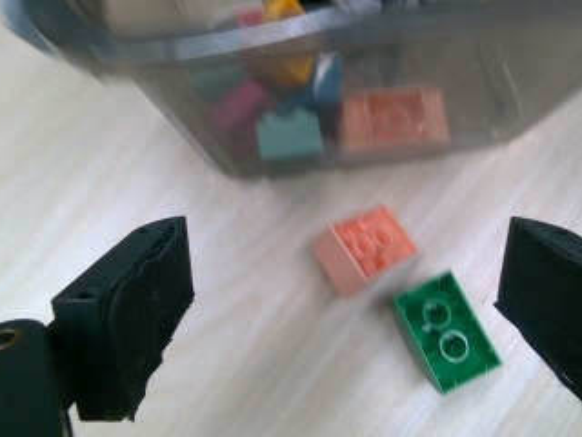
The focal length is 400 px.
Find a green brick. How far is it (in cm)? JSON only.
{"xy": [437, 321], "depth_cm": 19.1}
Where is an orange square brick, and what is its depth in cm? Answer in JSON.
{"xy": [364, 244], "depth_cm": 19.8}
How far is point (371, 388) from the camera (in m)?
0.197
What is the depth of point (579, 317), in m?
0.073
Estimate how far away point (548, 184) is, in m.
0.229
